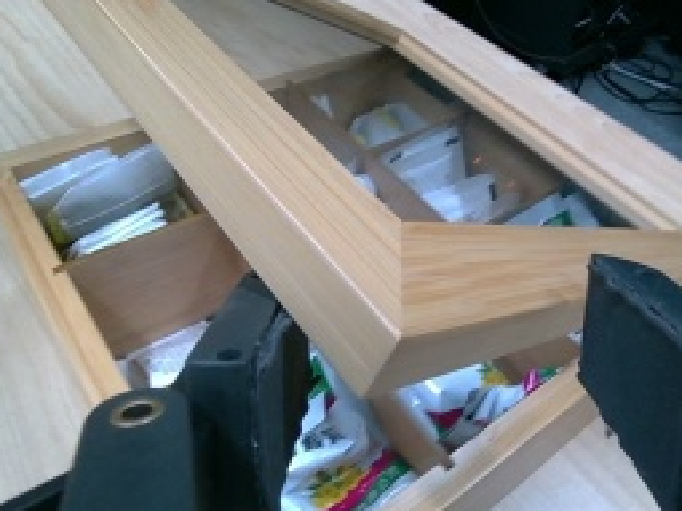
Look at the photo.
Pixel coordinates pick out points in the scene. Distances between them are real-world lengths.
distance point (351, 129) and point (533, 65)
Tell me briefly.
Roughly 1506 millimeters in a straight line.
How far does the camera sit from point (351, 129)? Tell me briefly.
348 millimeters, roughly.
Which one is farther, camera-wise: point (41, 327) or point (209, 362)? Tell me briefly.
My answer is point (41, 327).
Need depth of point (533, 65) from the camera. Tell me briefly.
Estimated at 1661 millimeters.
